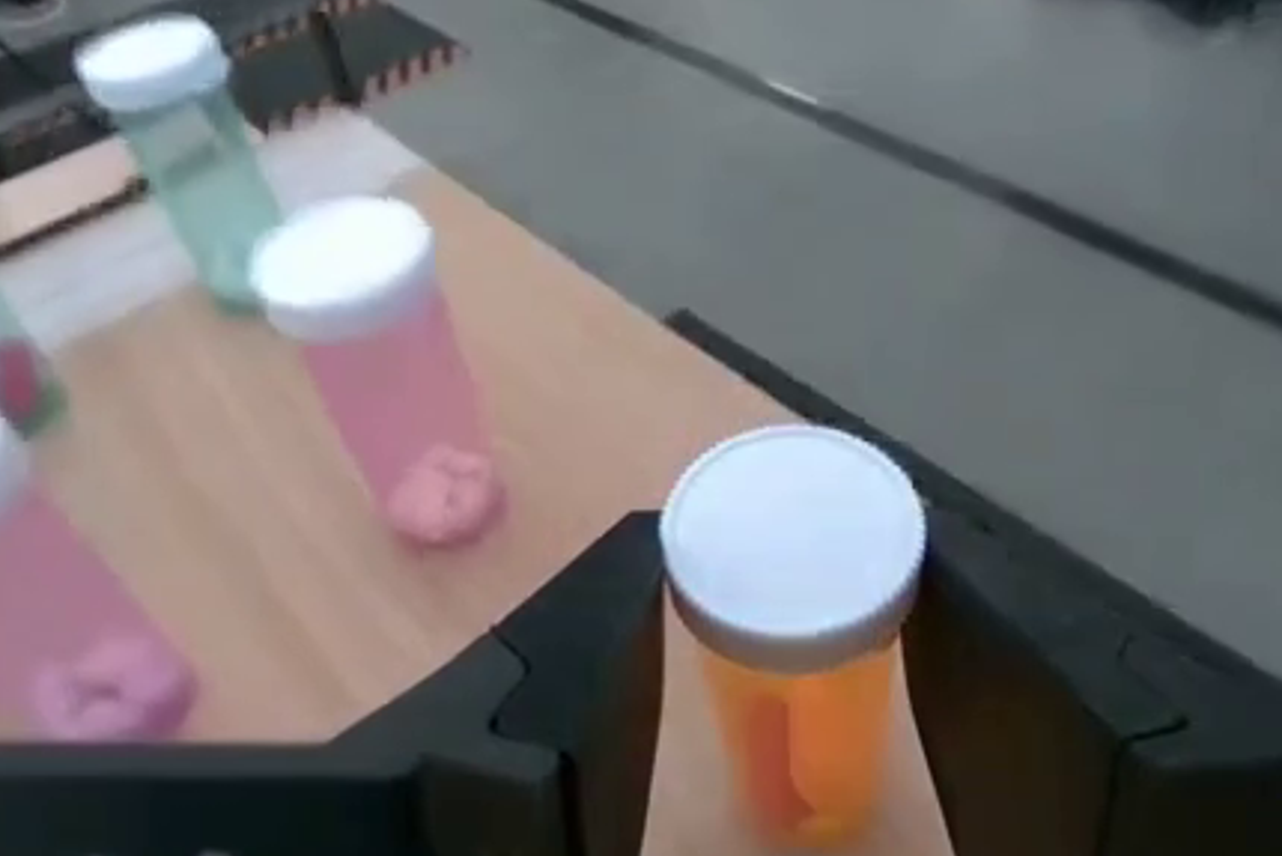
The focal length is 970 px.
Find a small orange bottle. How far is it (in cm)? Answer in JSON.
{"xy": [797, 514], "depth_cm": 9.5}
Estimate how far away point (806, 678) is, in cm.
9.1
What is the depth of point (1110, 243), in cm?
172.8
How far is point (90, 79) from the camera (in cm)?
18.9
